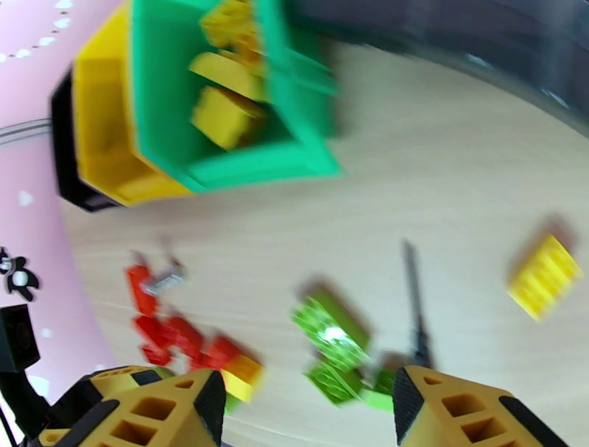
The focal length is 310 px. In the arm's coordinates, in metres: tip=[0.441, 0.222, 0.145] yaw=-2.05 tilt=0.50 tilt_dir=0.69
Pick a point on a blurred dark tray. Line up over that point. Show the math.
Blurred dark tray: at (456, 36)
Where the gripper would land: (397, 250)
Offset right in the picture ≈ 0.037 m
Offset up in the picture ≈ 0.125 m
Picture right, in the arm's axes = (cos(yaw), sin(yaw)) = (cos(-2.05), sin(-2.05)) = (-0.461, -0.887)
Picture up, in the arm's axes = (-sin(yaw), cos(yaw)) = (0.887, -0.461)
Move = offset right × picture right + offset up × picture up = 0.037 × (-0.461, -0.887) + 0.125 × (0.887, -0.461) = (0.094, -0.090) m
Target = tip + move = (0.441, 0.222) + (0.094, -0.090) = (0.535, 0.132) m
Distance to move = √(0.094² + (-0.090)²) = 0.130 m
Lined up before moving (within 0.02 m)? 0.130 ≥ 0.02, so no
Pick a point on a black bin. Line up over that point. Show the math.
Black bin: at (68, 165)
Where the gripper would land: (397, 250)
Offset right in the picture ≈ -0.394 m
Offset up in the picture ≈ 0.070 m
Picture right, in the arm's axes = (cos(yaw), sin(yaw)) = (cos(-2.05), sin(-2.05)) = (-0.461, -0.887)
Picture up, in the arm's axes = (-sin(yaw), cos(yaw)) = (0.887, -0.461)
Move = offset right × picture right + offset up × picture up = -0.394 × (-0.461, -0.887) + 0.070 × (0.887, -0.461) = (0.244, 0.317) m
Target = tip + move = (0.441, 0.222) + (0.244, 0.317) = (0.685, 0.539) m
Distance to move = √(0.244² + 0.317²) = 0.400 m
Lined up before moving (within 0.02 m)? 0.400 ≥ 0.02, so no
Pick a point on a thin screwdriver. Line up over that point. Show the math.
Thin screwdriver: at (415, 295)
Where the gripper would land: (397, 250)
Offset right in the picture ≈ 0.017 m
Offset up in the picture ≈ -0.033 m
Picture right, in the arm's axes = (cos(yaw), sin(yaw)) = (cos(-2.05), sin(-2.05)) = (-0.461, -0.887)
Picture up, in the arm's axes = (-sin(yaw), cos(yaw)) = (0.887, -0.461)
Move = offset right × picture right + offset up × picture up = 0.017 × (-0.461, -0.887) + (-0.033) × (0.887, -0.461) = (-0.037, 0.000) m
Target = tip + move = (0.441, 0.222) + (-0.037, 0.000) = (0.404, 0.222) m
Distance to move = √((-0.037)² + 0.000²) = 0.037 m
Lined up before moving (within 0.02 m)? 0.037 ≥ 0.02, so no
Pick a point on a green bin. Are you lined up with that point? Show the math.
Green bin: at (251, 173)
Where the gripper would land: (397, 250)
Offset right in the picture ≈ -0.091 m
Offset up in the picture ≈ 0.051 m
Picture right, in the arm's axes = (cos(yaw), sin(yaw)) = (cos(-2.05), sin(-2.05)) = (-0.461, -0.887)
Picture up, in the arm's axes = (-sin(yaw), cos(yaw)) = (0.887, -0.461)
Move = offset right × picture right + offset up × picture up = -0.091 × (-0.461, -0.887) + 0.051 × (0.887, -0.461) = (0.087, 0.057) m
Target = tip + move = (0.441, 0.222) + (0.087, 0.057) = (0.528, 0.279) m
Distance to move = √(0.087² + 0.057²) = 0.104 m
Lined up (within 0.02 m)? 0.104 ≥ 0.02, so no
